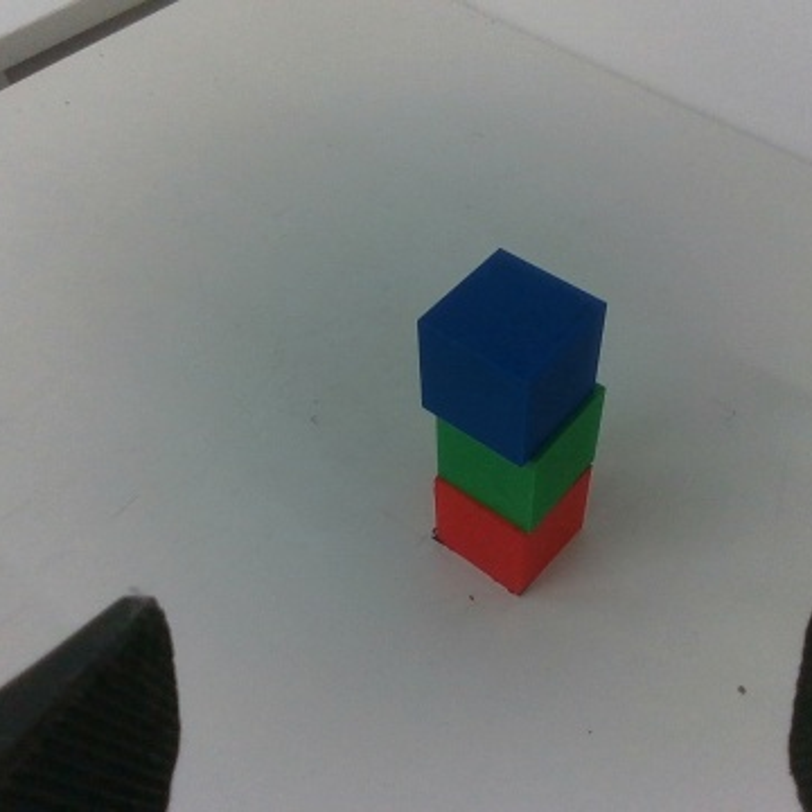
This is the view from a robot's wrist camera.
Relative to the end effector, the green cube at (517, 488) falls on the right.
To bring the tool in line with the blue cube at (513, 325), nudge it right.
The gripper's remaining advance to be level with the green cube at (517, 488) is 10.5 inches.
Along where the gripper points, the separation between its tips and the blue cube at (513, 325) is 9.8 inches.
